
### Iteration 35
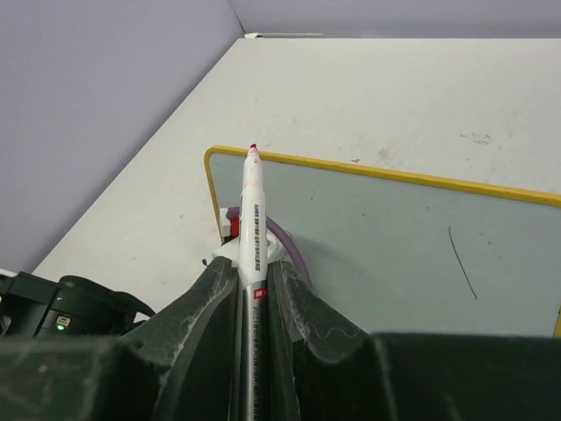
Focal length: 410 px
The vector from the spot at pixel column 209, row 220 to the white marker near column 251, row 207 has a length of 0.486 metres.

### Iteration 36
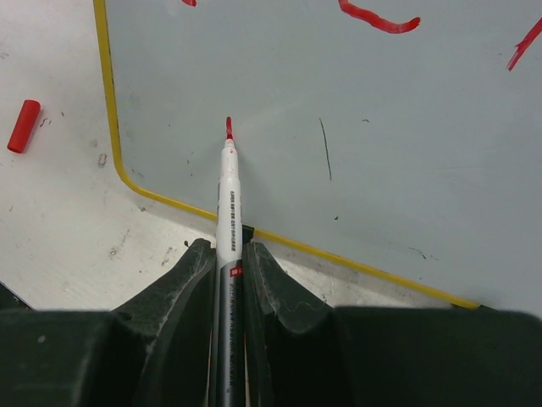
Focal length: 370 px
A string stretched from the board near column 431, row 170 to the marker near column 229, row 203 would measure 0.092 metres.
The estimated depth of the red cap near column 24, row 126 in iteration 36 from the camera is 0.264 metres.
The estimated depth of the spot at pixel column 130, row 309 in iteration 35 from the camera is 0.288 metres.
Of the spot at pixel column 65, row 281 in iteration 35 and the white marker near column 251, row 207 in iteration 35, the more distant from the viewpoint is the spot at pixel column 65, row 281 in iteration 35.
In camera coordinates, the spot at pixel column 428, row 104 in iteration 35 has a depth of 0.610 metres.
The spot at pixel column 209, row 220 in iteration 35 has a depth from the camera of 0.625 metres.
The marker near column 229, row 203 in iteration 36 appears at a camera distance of 0.156 metres.
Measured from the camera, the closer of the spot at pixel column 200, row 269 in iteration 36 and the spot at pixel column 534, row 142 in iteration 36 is the spot at pixel column 200, row 269 in iteration 36.
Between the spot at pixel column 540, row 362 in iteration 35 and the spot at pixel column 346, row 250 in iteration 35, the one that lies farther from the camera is the spot at pixel column 346, row 250 in iteration 35.
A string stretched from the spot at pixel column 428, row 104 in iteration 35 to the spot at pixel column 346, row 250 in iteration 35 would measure 0.384 metres.
